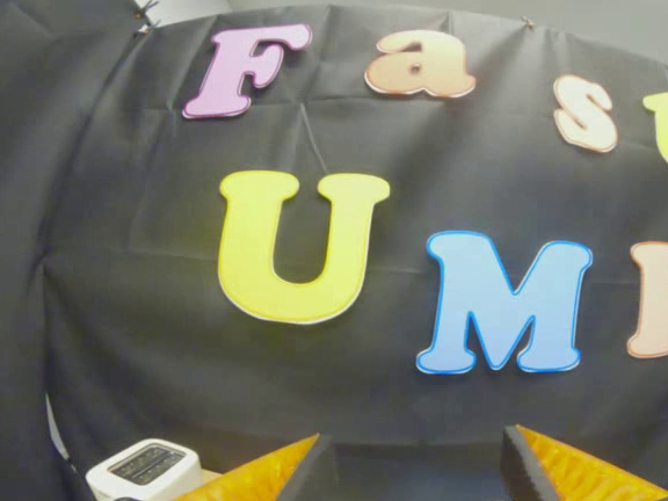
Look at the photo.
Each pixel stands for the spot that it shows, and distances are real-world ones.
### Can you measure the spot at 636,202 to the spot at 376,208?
The spot at 376,208 lies at a distance from the spot at 636,202 of about 65.0 cm.

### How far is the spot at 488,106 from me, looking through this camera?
The spot at 488,106 appears at a camera distance of 75.0 cm.

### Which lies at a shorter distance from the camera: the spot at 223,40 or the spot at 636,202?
Checking the spot at 223,40 against the spot at 636,202, the one with less depth is the spot at 636,202.

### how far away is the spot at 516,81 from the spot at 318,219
The vector from the spot at 318,219 to the spot at 516,81 has a length of 61.3 cm.

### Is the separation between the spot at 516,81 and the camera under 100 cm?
yes

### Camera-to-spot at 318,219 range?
In camera coordinates, the spot at 318,219 has a depth of 77.6 cm.

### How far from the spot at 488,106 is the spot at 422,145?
From the spot at 422,145 to the spot at 488,106 it is 20.2 cm.

